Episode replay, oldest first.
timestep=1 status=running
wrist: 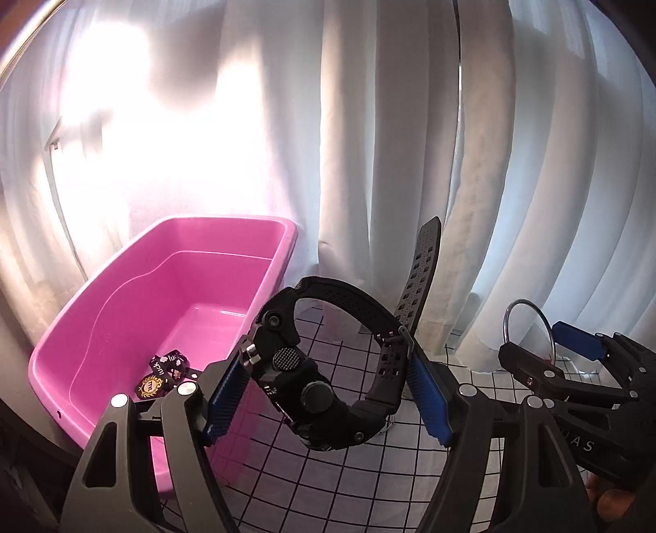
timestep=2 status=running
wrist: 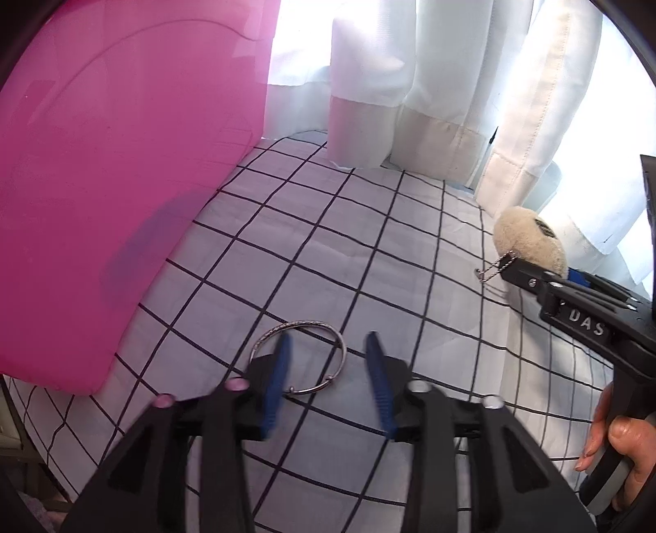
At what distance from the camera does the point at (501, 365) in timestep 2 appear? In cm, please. Somewhere near 14.4 cm.
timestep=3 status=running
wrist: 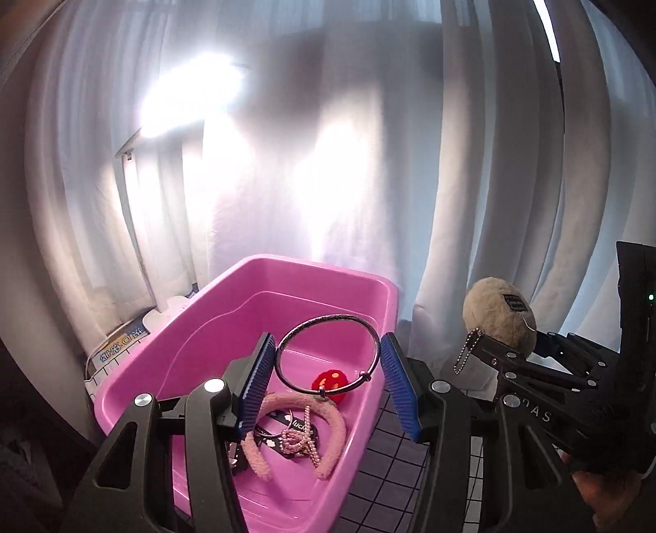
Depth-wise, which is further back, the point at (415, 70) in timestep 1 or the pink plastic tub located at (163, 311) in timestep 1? Probably the pink plastic tub located at (163, 311) in timestep 1.
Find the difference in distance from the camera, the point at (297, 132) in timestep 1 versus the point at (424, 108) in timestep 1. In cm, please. The gap is 4.3 cm.
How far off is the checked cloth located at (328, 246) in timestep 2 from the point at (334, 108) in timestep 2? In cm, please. Around 13.4 cm.
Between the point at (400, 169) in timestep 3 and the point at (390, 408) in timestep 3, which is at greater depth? The more distant is the point at (390, 408) in timestep 3.
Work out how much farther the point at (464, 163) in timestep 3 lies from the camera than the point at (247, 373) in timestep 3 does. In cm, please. About 12.5 cm.
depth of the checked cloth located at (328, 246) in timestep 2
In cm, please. About 18.0 cm.
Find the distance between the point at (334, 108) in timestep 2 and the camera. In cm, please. The camera is 19.7 cm from the point at (334, 108) in timestep 2.
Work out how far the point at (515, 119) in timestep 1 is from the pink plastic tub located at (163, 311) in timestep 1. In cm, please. My estimate is 61.8 cm.
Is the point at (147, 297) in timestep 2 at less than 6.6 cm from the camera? no
